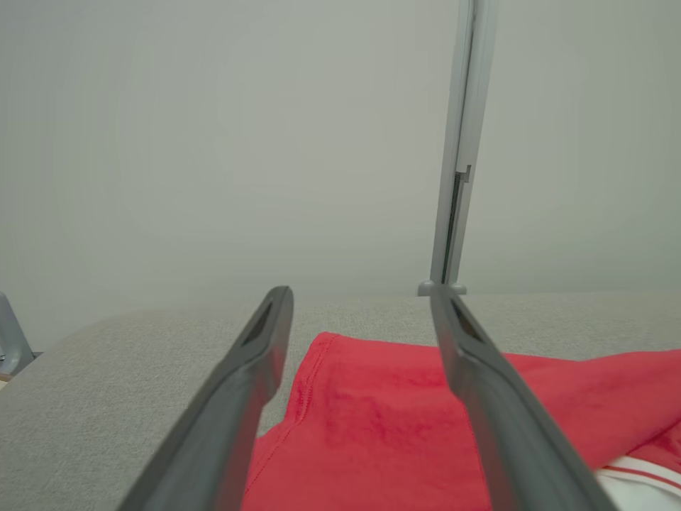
What depth would a depth sensor at the camera report for pixel (429, 376), in centimeters?
Roughly 29.1 centimetres
Check the photo: how much farther is pixel (52, 270) than pixel (187, 125), in centimeters?
Roughly 10.9 centimetres
Estimate depth: pixel (650, 237). (Unit: centimeters)
Roughly 73.1 centimetres
depth from camera for pixel (342, 84)
(Unit: centimeters)
Roughly 64.7 centimetres
